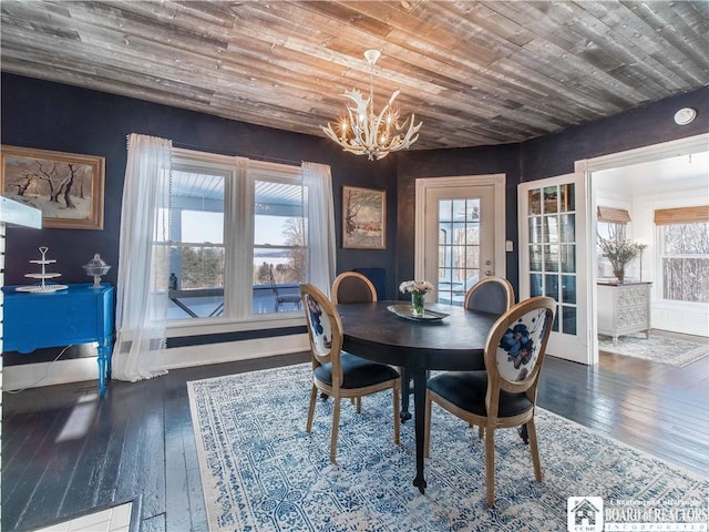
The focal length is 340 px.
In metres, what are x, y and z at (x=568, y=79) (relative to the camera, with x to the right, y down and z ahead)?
(1.78, -1.55, 2.80)

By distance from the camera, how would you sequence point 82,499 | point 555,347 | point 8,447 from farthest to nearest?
point 555,347 > point 8,447 > point 82,499

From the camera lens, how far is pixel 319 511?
5.05ft

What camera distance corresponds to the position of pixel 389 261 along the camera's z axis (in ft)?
15.3

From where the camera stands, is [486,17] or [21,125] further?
[21,125]

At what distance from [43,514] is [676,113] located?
5197 millimetres

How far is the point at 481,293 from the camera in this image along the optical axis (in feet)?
8.71

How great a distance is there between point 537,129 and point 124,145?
4.35 metres

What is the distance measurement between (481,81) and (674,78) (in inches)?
61.0

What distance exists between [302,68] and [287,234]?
186cm

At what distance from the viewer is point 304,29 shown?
2.19 meters

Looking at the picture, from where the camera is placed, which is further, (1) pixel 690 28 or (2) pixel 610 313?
(2) pixel 610 313

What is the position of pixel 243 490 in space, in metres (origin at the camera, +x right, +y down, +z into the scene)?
(-0.55, 1.11, 1.66)

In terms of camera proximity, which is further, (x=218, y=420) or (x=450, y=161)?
(x=450, y=161)

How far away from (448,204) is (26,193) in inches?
173

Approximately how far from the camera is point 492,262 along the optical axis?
4.38 m

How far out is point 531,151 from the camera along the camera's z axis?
166 inches

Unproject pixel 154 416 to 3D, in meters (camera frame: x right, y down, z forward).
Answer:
(-1.42, 1.07, 2.40)

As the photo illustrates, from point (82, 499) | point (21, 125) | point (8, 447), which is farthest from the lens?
point (21, 125)

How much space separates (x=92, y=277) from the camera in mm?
3090

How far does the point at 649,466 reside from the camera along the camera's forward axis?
6.03ft

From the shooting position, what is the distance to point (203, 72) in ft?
8.94

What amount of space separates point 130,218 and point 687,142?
506 centimetres
